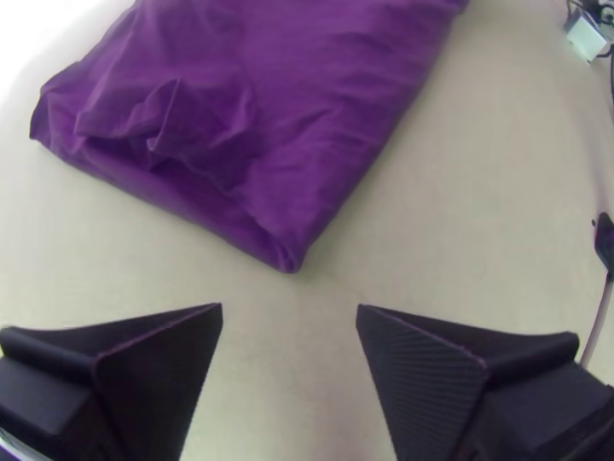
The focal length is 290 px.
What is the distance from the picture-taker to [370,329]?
0.10m

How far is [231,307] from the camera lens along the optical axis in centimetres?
16.3

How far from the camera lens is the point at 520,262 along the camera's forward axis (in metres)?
0.17

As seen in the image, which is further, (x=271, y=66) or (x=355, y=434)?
(x=271, y=66)

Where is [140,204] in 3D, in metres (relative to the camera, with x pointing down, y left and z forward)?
(-0.018, 0.112, 0.176)

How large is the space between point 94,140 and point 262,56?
0.14 m

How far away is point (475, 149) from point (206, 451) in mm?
277

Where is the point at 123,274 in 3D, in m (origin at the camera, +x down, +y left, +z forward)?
(0.029, 0.121, 0.166)

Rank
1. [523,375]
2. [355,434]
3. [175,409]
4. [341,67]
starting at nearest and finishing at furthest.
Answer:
[523,375], [175,409], [355,434], [341,67]

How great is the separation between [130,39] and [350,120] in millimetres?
194

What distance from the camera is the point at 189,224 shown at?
173 millimetres

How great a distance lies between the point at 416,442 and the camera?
0.201 ft

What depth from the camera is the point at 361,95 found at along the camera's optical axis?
17.2cm

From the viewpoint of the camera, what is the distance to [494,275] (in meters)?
0.17

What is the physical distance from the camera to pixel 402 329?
0.242ft

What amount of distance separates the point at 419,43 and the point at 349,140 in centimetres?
10.8

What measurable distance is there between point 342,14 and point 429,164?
0.445ft

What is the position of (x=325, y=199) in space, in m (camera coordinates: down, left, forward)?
(-0.017, -0.010, 0.162)

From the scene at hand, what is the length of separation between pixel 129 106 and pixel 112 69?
1.87 inches

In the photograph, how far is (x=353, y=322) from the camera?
0.16 metres

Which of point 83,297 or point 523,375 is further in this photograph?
point 83,297

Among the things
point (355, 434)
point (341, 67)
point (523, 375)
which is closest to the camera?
point (523, 375)

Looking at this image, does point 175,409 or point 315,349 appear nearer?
point 175,409
